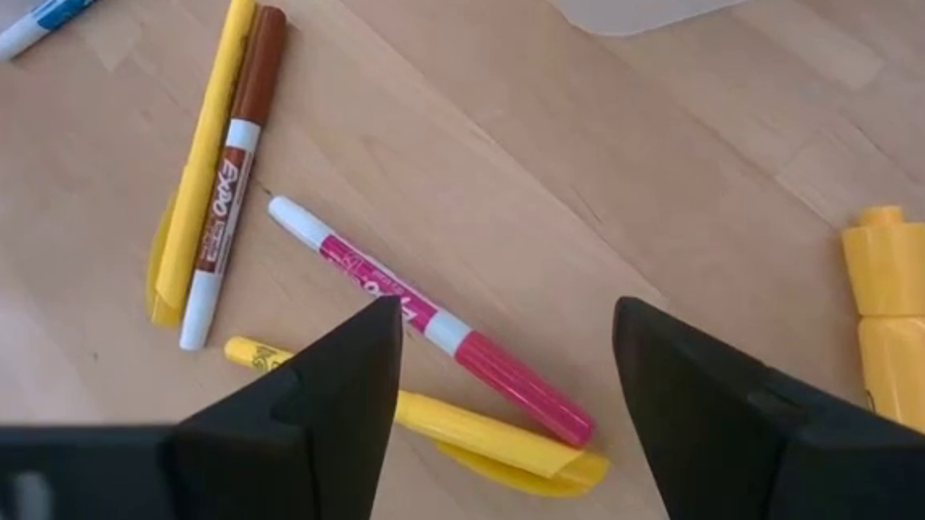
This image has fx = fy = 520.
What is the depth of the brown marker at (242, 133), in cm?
20.1
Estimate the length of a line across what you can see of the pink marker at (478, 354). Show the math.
Actual size ≈ 13.7 cm
Opposite edges: (271, 201), (590, 437)
Size in pixels = √((590 - 271)² + (437 - 201)²) = 397 px
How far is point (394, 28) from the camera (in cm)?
19.7
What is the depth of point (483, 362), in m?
0.163
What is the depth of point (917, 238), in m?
0.132
